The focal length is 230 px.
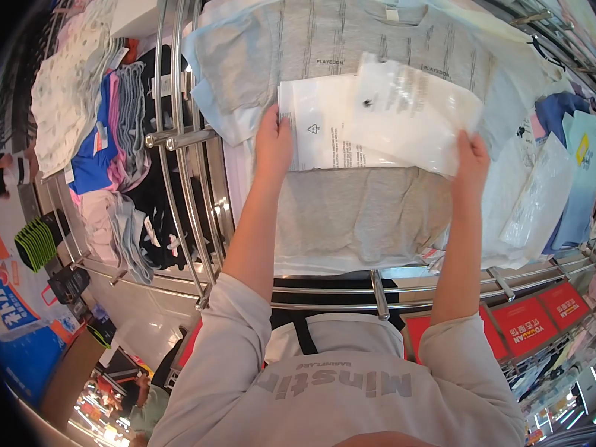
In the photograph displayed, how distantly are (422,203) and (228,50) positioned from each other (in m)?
0.486

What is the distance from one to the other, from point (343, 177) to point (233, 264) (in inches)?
10.56

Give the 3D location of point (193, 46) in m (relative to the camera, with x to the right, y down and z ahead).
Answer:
(-0.202, -0.322, 0.293)

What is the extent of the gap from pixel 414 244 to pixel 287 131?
36.1 centimetres

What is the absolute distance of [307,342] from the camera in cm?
46.1

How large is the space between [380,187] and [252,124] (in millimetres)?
284

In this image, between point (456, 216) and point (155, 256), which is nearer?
point (456, 216)

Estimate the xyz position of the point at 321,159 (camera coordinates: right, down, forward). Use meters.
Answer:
(0.043, -0.120, 0.415)

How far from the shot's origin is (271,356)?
498mm

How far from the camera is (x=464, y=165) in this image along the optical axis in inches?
11.48

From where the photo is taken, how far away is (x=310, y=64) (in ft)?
1.156

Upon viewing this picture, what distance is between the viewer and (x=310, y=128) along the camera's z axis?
0.395 m

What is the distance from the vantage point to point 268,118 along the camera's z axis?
37.0cm

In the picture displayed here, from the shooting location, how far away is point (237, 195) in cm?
50.4

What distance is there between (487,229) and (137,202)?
2.918 ft

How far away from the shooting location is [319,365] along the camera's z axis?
0.278 meters

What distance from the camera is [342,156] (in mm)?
406

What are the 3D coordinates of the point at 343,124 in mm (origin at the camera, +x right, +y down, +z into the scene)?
(80, -182, 385)

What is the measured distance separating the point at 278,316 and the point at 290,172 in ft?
1.208

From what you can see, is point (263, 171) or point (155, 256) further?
point (155, 256)

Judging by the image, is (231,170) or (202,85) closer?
(202,85)
